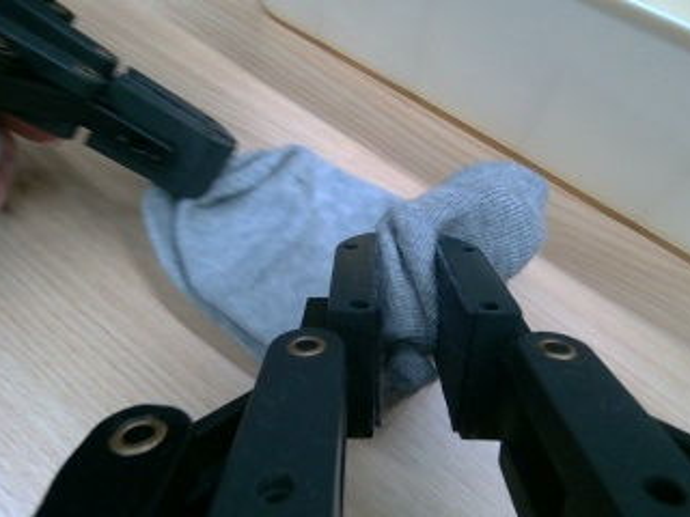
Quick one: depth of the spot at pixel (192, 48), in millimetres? about 229 millimetres
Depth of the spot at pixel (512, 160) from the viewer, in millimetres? about 207 millimetres
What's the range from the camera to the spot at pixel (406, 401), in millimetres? about 141 millimetres
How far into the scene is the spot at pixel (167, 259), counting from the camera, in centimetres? about 15.5 centimetres
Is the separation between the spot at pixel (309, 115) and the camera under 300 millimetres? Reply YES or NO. YES
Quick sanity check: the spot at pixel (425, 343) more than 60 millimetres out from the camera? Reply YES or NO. YES
